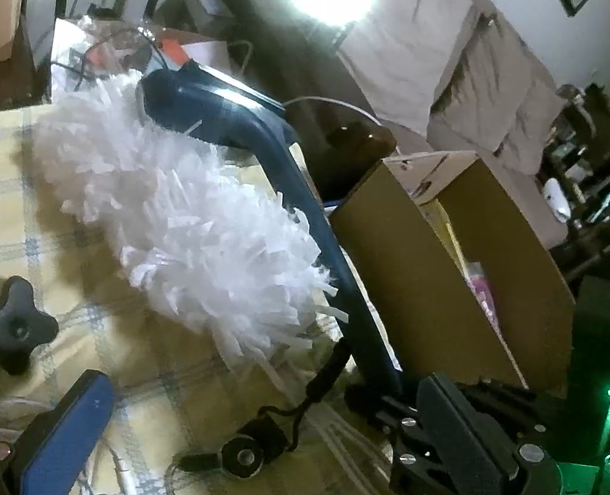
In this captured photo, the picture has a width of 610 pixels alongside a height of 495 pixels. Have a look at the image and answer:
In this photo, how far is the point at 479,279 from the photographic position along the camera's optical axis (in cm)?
45.0

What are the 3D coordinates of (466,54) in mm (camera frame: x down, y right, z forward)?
(-679, 581, 1071)

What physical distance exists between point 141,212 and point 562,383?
1.740 feet

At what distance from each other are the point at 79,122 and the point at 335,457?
0.23 meters

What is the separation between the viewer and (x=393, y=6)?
0.75 metres

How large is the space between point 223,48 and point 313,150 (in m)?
0.36

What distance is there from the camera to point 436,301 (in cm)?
25.7

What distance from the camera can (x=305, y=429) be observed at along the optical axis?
0.19 metres

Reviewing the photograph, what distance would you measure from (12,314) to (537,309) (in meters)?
0.53

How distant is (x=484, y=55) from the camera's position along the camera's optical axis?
42.15 inches

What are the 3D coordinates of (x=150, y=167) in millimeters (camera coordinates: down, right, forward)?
(-36, -67, 149)

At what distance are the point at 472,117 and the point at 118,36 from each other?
3.957 ft

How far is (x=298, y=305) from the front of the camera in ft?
0.48

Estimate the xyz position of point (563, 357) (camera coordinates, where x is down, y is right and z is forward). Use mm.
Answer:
(139, 354, 388)

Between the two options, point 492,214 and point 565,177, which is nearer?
point 492,214

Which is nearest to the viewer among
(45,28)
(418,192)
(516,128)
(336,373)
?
(336,373)

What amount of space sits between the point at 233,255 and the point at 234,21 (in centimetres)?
76.5

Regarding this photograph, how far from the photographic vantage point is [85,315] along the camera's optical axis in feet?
0.52

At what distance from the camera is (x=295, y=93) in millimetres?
523

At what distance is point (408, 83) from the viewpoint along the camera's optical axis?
91.1 centimetres

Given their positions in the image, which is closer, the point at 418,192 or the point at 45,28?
the point at 418,192

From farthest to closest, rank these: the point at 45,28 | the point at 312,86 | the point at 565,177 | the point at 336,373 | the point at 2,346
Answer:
1. the point at 565,177
2. the point at 45,28
3. the point at 312,86
4. the point at 336,373
5. the point at 2,346

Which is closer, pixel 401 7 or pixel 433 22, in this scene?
pixel 401 7
